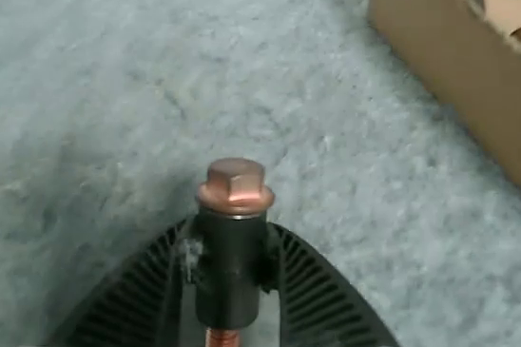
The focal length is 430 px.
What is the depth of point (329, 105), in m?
0.19
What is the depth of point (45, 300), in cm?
14.7
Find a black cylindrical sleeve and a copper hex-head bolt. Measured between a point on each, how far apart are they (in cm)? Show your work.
Black cylindrical sleeve: pixel (225, 276), depth: about 10.7 cm
Copper hex-head bolt: pixel (235, 186), depth: about 10.3 cm
Offset across the image: about 2.3 cm
Depth offset = 10.7 - 10.3 = 0.4 cm
Distance = sqrt(offset across the image^2 + depth offset^2) = sqrt(2.3^2 + 0.4^2) = 2.3 cm
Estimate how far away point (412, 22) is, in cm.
18.6
